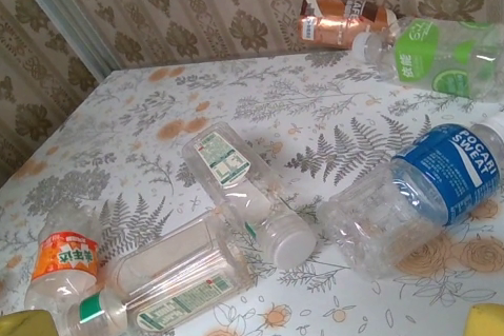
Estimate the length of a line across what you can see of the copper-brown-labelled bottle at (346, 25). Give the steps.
True span ≈ 5.5 cm
Endpoints: (344, 48), (349, 0)
Span in the image = sqrt((349 - 344)^2 + (48 - 0)^2) = 48 px
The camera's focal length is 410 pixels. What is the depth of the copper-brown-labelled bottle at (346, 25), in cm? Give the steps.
Depth = focal length * true span / span in the image = 410 * 5.5 / 48 = 47.0 cm
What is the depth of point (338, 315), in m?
0.295
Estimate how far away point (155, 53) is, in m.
0.761
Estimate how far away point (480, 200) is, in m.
0.283
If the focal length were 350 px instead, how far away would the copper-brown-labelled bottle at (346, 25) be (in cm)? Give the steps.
Depth = focal length * true span / span in the image = 350 * 5.5 / 48 = 40.1 cm
